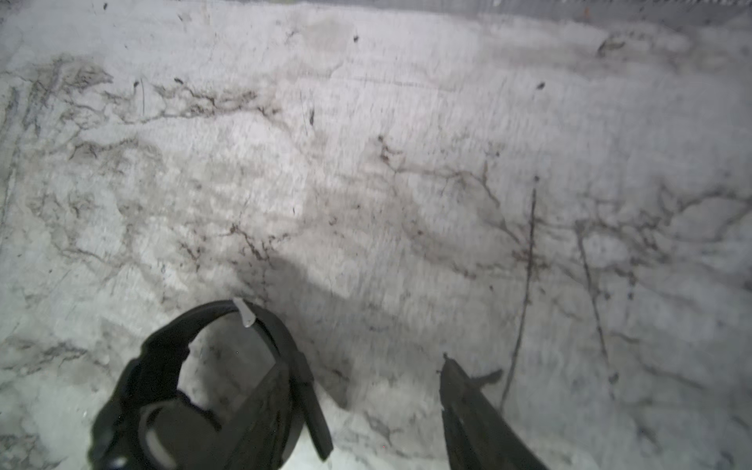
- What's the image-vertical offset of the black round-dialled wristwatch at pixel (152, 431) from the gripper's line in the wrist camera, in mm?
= down 14
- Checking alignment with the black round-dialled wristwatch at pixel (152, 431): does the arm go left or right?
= left
